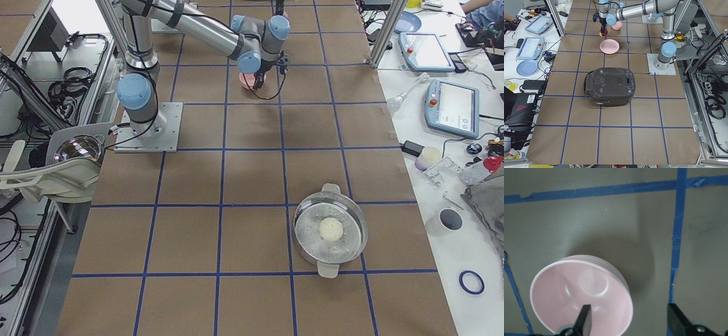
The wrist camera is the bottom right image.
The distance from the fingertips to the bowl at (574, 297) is 11.4cm.
